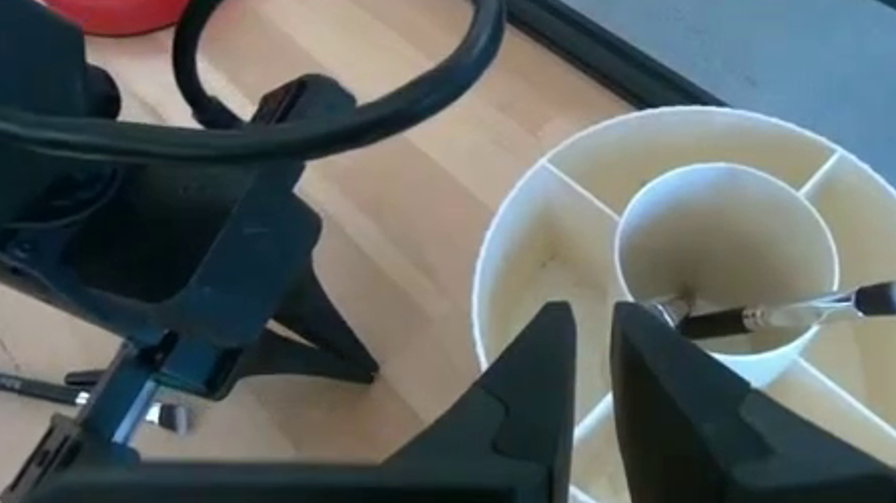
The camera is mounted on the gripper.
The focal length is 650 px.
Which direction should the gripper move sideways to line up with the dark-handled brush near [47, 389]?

left

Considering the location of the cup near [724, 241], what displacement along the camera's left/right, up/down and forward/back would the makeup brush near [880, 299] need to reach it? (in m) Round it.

left 0.02 m, then up 0.01 m, then forward 0.06 m

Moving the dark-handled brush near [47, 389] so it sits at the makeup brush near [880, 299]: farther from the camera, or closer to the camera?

closer

